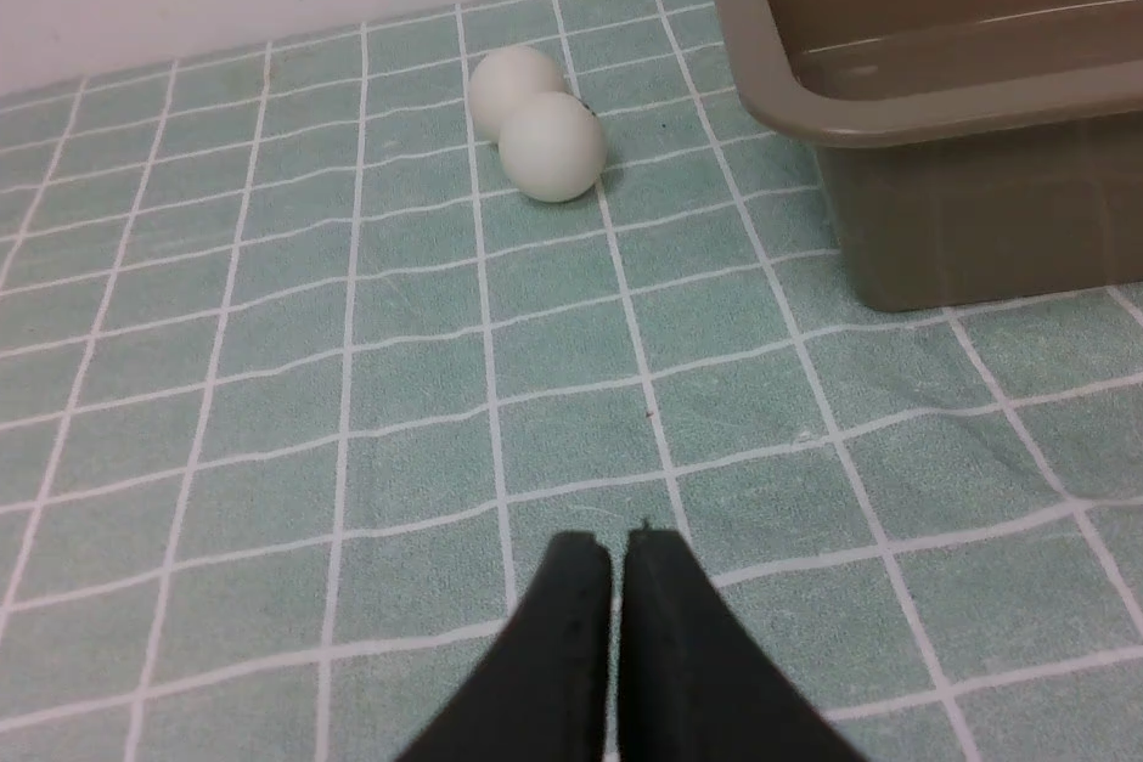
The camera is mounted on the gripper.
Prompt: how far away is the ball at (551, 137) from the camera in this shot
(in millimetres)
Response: 389 mm

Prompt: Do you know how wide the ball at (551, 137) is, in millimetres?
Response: 38 mm

